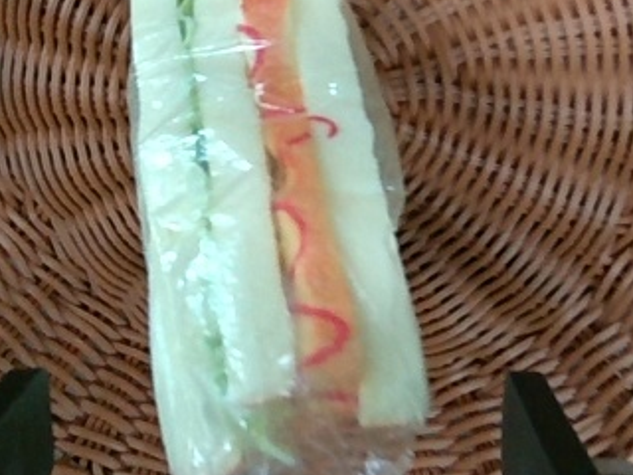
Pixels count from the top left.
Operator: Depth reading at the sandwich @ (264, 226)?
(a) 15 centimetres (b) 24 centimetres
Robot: a
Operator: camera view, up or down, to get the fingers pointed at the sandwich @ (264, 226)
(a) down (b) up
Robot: b
